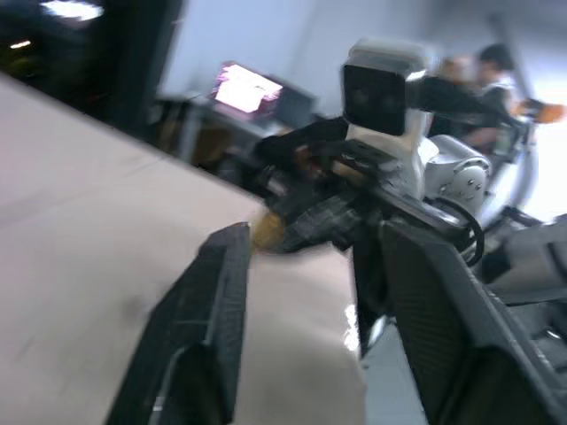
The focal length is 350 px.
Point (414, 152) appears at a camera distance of nine inches.
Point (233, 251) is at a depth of three inches.
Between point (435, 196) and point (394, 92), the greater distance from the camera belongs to point (435, 196).
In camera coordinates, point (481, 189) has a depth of eleven inches.
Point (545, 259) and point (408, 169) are six inches apart.
